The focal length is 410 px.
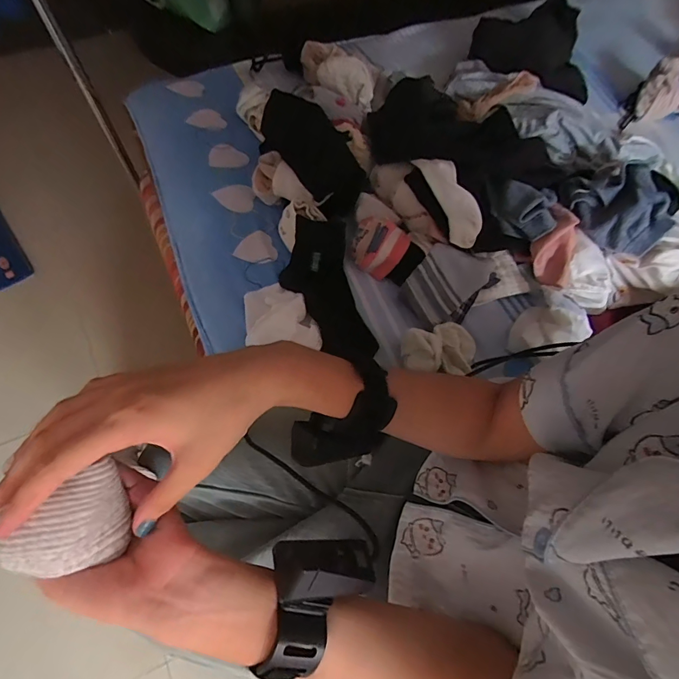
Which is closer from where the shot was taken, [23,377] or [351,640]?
[351,640]

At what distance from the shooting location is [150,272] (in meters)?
1.32

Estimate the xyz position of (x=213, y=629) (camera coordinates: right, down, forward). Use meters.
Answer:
(-0.075, 0.172, 0.242)

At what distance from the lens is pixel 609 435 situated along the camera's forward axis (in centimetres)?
28.4

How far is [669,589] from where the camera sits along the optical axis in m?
0.17

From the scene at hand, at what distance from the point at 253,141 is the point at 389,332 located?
0.41 m

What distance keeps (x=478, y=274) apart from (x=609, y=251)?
0.19 metres

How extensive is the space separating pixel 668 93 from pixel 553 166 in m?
0.34

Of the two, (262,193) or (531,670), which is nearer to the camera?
(531,670)

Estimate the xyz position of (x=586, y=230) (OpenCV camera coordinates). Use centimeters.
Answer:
(35.0, -15.4, 57.7)

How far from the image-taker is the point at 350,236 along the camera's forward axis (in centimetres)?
57.2

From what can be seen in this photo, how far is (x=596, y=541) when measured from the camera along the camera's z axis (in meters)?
0.19

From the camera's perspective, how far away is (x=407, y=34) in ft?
2.88

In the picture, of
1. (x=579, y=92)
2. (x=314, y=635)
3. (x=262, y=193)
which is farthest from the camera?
(x=579, y=92)

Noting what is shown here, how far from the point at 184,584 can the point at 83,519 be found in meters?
0.07

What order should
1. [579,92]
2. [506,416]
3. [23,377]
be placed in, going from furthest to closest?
[23,377] → [579,92] → [506,416]

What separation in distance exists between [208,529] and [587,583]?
0.37m

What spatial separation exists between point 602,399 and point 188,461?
268 millimetres

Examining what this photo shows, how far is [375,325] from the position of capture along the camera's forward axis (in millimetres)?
565

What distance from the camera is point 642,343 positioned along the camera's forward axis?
0.25 meters

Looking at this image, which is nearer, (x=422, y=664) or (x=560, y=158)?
(x=422, y=664)

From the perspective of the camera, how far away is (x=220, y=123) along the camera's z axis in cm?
70.5

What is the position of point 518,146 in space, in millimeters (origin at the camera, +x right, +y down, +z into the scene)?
(260, -281, 593)
